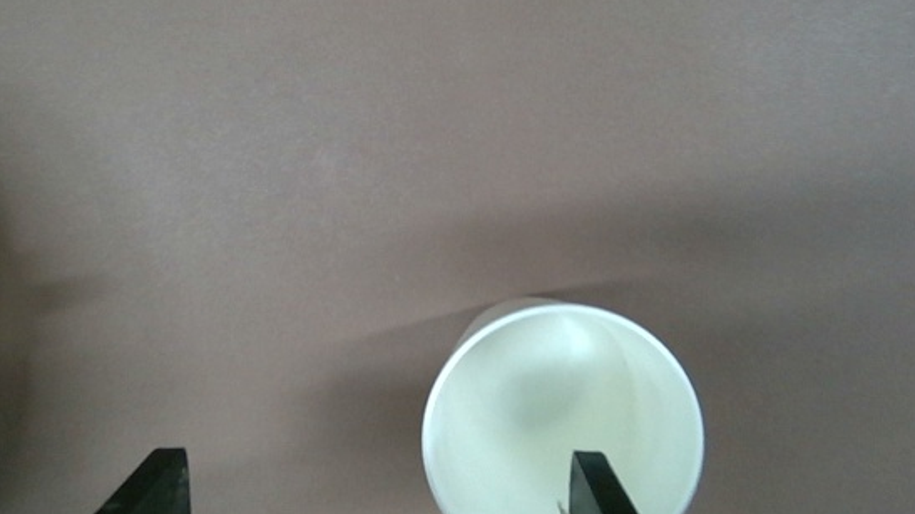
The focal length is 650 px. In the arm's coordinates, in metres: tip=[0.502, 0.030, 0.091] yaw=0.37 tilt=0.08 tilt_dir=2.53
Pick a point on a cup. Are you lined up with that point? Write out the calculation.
Cup: pixel (546, 377)
Where the gripper would land: (405, 390)
Offset right in the image ≈ 0.055 m
Offset up in the image ≈ 0.004 m
Image right, in the arm's axes = (cos(yaw), sin(yaw)) = (cos(0.37), sin(0.37)) = (0.932, 0.362)
Image up, in the arm's axes = (-sin(yaw), cos(yaw)) = (-0.362, 0.932)
Move = offset right × image right + offset up × image up = 0.055 × (0.932, 0.362) + 0.004 × (-0.362, 0.932) = (0.050, 0.024) m
New position = tip + move = (0.502, 0.030) + (0.050, 0.024) = (0.552, 0.054) m
Distance to move = √(0.050² + 0.024²) = 0.055 m
Lined up (within 0.02 m)? 0.055 ≥ 0.02, so no
